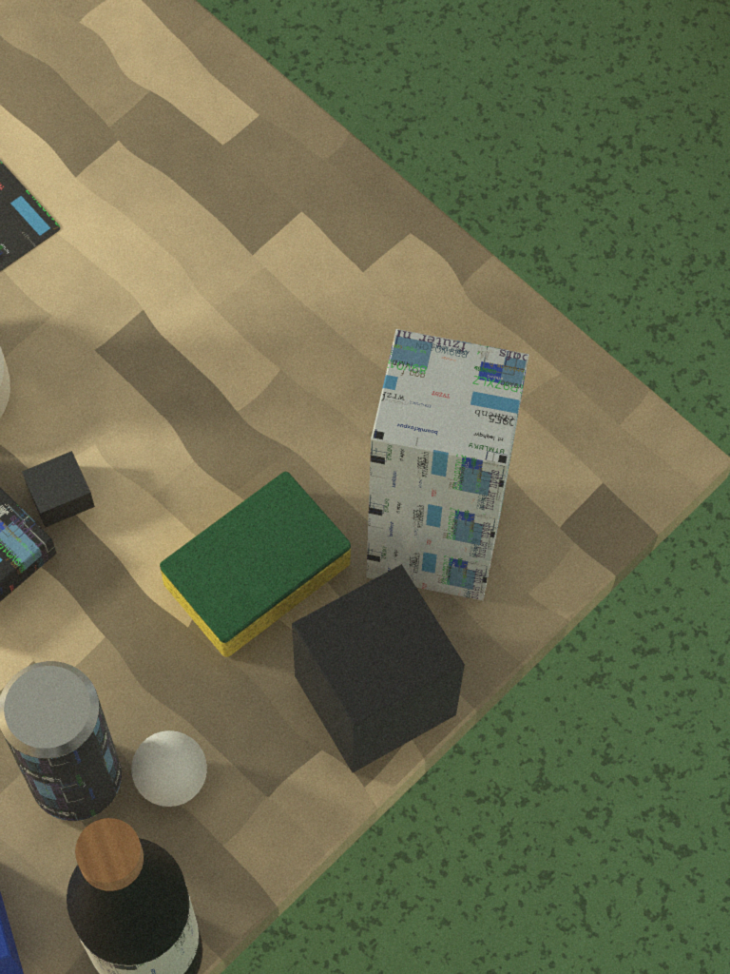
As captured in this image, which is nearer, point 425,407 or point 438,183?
point 425,407

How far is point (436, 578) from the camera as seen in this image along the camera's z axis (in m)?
1.251

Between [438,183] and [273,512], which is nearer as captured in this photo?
[273,512]

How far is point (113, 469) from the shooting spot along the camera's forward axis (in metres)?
1.301

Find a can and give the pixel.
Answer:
(61,740)

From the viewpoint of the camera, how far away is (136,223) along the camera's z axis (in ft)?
4.500

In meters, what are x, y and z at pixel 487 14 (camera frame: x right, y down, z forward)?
(0.145, -0.559, 2.499)

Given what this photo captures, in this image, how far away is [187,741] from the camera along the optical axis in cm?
119.4

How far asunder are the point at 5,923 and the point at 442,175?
141.4cm

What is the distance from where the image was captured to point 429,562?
1.230 meters

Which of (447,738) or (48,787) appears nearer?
(48,787)

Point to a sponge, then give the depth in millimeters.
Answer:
[256, 563], 1242 millimeters

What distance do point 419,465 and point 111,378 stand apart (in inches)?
11.49

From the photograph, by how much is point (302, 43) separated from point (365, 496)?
4.262ft

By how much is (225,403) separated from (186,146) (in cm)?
19.2

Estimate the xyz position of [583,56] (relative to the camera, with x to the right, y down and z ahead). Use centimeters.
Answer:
(25.6, -50.5, 247.6)

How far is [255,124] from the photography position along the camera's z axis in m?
1.403

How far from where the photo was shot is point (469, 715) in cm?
124.0

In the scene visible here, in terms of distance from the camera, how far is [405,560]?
4.052 feet
